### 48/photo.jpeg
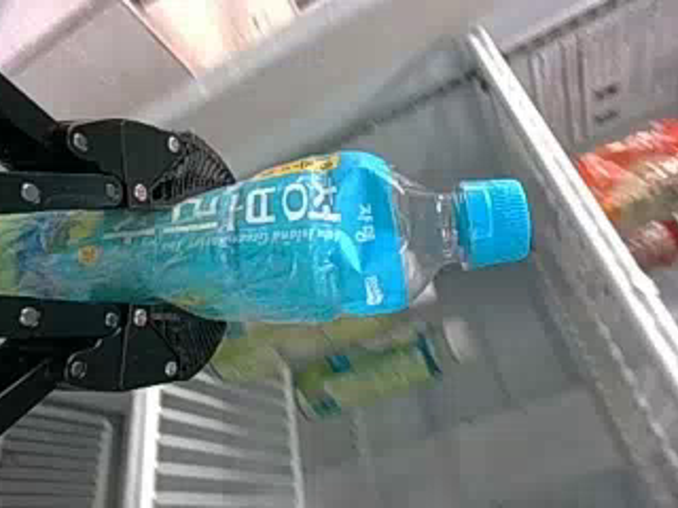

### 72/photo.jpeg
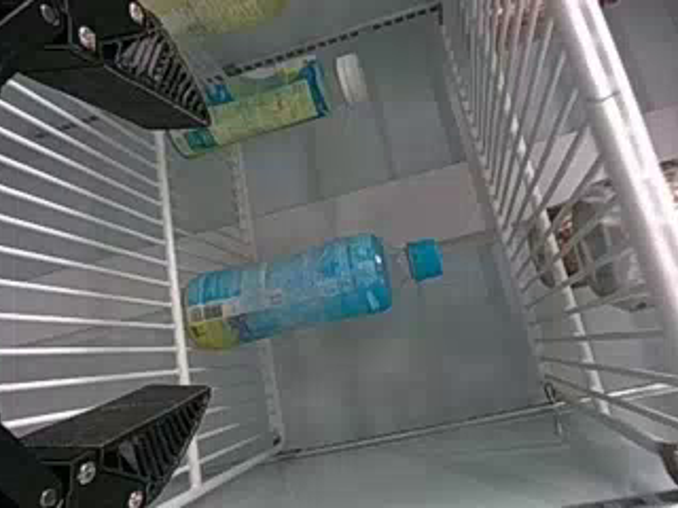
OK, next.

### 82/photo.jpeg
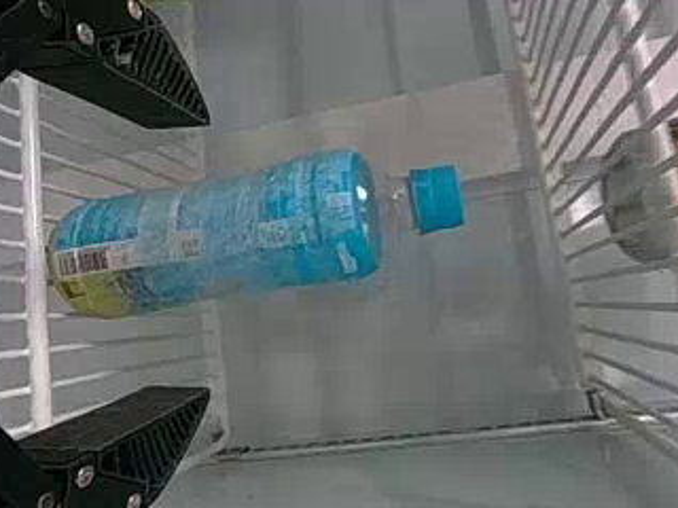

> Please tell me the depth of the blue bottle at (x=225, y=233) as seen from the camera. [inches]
That's 8.5 inches.
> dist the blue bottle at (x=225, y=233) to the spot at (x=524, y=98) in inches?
~10.5 inches
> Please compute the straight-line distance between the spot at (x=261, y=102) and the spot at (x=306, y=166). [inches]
Around 9.4 inches.
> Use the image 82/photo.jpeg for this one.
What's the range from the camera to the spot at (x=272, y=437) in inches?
Depth: 15.2 inches.
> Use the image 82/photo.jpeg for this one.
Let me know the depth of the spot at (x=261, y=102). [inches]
That's 16.7 inches.
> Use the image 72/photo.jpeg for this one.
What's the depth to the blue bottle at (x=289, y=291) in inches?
13.9 inches or so.
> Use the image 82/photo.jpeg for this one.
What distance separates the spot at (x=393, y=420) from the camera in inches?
The depth is 14.3 inches.
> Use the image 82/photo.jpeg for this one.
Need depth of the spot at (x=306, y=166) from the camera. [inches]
That's 8.4 inches.
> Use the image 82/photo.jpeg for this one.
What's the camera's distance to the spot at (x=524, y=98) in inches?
About 13.8 inches.
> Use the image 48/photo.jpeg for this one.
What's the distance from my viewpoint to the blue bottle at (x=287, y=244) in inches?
The depth is 4.8 inches.
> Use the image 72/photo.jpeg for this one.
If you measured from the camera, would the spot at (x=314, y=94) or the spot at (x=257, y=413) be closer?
The spot at (x=314, y=94) is the nearer one.
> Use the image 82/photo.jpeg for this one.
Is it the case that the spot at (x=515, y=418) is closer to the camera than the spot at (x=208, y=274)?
no
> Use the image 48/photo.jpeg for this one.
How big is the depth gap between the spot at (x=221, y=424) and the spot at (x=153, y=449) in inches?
Just about 2.9 inches.
